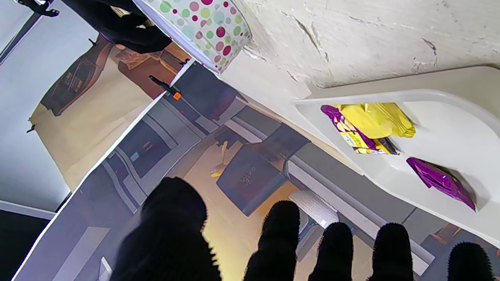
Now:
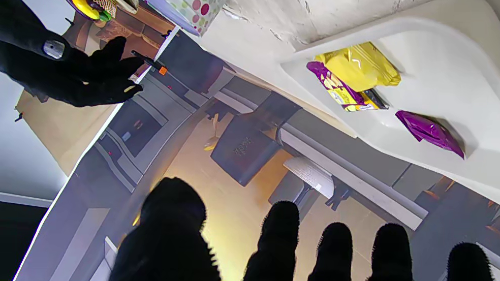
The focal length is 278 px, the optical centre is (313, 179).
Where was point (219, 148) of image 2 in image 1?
[226, 176]
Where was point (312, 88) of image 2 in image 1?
[324, 129]
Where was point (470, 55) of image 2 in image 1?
[494, 131]
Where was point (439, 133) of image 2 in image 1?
[451, 184]
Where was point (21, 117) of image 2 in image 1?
[33, 129]
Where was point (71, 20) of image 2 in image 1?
[94, 40]
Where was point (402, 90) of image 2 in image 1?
[416, 141]
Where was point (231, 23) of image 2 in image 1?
[249, 61]
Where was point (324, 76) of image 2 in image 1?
[337, 120]
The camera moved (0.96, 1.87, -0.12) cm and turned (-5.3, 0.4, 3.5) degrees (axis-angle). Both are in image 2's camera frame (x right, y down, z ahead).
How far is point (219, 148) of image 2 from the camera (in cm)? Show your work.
Match in image 1: (226, 176)
Lens distortion: small
With the camera's turn undone = (226, 176) rotated by (5.3, -0.4, -3.5) degrees = (223, 156)
Shift in y = 156 − 148 = 8 px, too small to triangulate
Depth by eye ≈ 76.3 cm
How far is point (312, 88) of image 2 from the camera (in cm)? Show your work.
Match in image 1: (324, 129)
Lens distortion: small
With the camera's turn undone = (324, 129) rotated by (5.3, -0.4, -3.5) degrees = (318, 101)
Shift in y = 101 − 88 = 13 px
Pixels from centre = 101 − 179 = -78 px
Depth = (focal length × move down − pixels from centre × move ahead) / shift = (278 × 1.87 − (-78) × (-0.12)) / 13 = (519.86 − 9.36) / 13 = 510.5 / 13 = 39.3 cm
